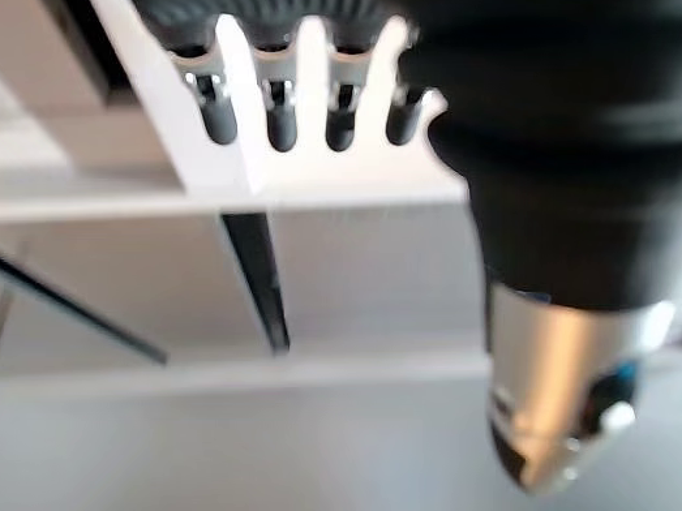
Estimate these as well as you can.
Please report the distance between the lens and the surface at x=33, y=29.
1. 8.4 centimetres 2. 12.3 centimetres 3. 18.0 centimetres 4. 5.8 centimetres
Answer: 3. 18.0 centimetres
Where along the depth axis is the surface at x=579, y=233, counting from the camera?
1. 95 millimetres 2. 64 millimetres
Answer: 2. 64 millimetres
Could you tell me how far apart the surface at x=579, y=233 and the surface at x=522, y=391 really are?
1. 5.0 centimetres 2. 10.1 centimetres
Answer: 1. 5.0 centimetres
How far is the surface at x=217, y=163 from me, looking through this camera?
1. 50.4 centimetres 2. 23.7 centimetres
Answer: 2. 23.7 centimetres
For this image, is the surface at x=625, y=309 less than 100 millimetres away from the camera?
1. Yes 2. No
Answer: 1. Yes
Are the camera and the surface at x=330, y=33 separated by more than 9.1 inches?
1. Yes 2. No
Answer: 2. No
